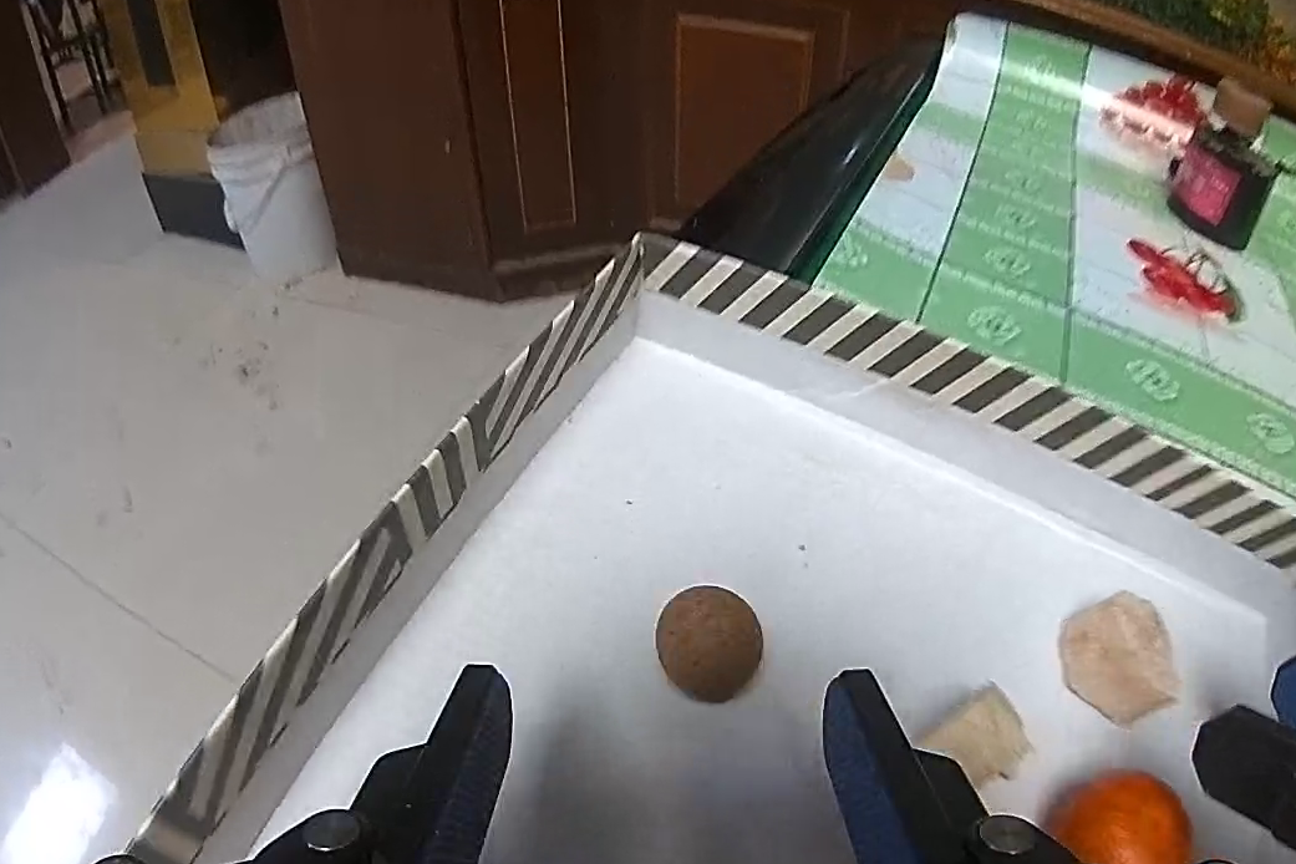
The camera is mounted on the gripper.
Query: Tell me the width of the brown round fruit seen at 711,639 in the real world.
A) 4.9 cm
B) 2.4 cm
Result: B
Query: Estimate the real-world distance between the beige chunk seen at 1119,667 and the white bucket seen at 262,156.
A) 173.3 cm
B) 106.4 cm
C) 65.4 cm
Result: A
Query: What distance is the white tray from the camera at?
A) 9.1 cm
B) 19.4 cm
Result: B
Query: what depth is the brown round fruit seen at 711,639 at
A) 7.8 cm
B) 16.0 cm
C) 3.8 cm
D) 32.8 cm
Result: B
